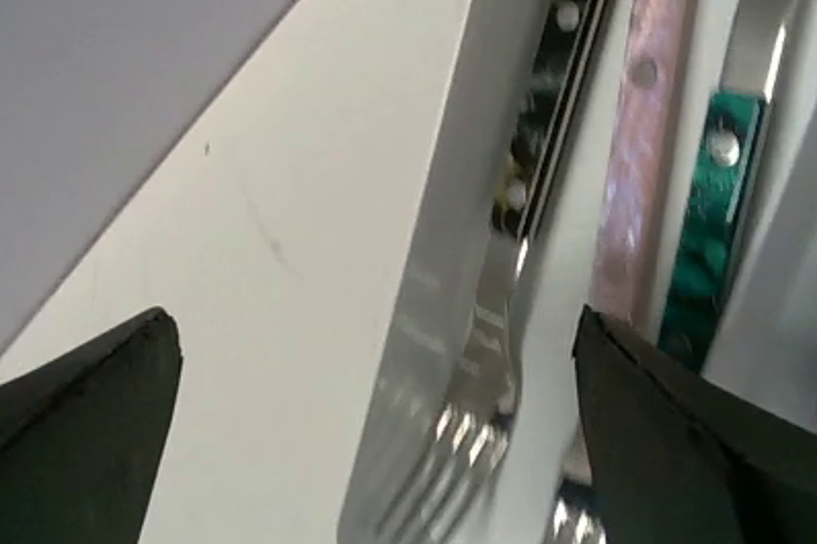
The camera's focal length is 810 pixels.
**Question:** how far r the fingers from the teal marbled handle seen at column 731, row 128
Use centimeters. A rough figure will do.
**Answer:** 9 cm

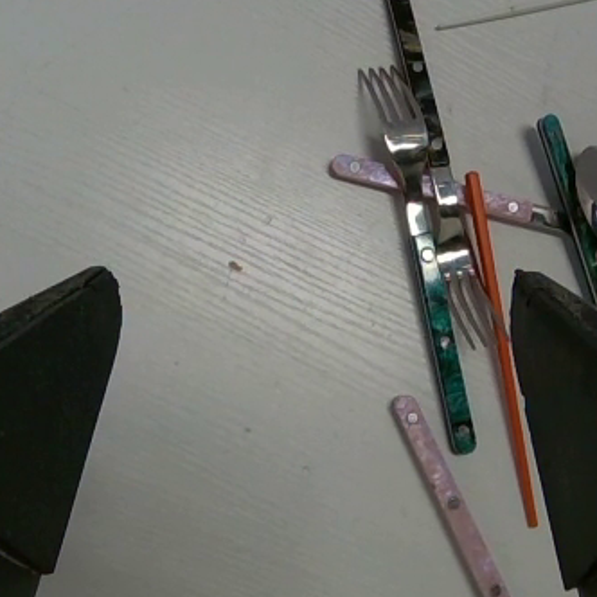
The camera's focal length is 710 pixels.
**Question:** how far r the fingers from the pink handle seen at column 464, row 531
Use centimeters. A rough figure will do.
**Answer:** 26 cm

